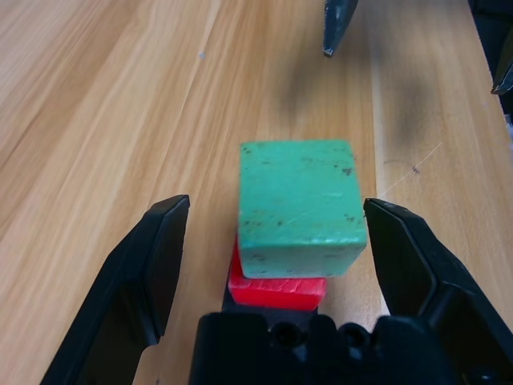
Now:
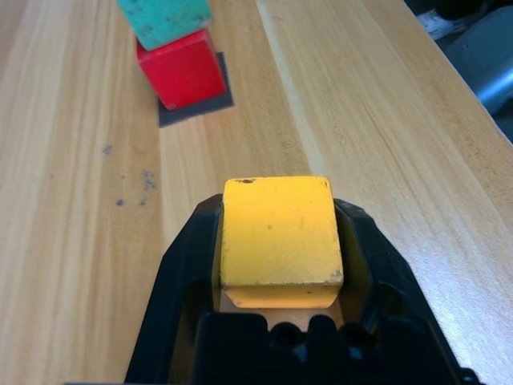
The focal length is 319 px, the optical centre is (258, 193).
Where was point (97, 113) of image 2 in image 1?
hidden
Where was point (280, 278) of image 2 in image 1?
moved
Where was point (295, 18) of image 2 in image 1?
hidden
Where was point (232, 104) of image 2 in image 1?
hidden
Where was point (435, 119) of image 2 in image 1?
out of view
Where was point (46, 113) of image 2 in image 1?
[95, 217]
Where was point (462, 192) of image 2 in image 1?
out of view
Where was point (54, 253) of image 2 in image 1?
out of view
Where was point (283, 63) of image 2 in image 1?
hidden
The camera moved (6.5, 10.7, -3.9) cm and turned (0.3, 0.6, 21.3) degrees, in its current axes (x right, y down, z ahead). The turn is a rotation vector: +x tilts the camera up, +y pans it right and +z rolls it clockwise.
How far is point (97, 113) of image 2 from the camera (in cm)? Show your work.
In image 1: hidden, so can't triangulate
Depth by eye ≈ 21.2 cm
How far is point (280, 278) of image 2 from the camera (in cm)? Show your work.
In image 1: it moved, so can't triangulate
Depth by eye ≈ 8.8 cm
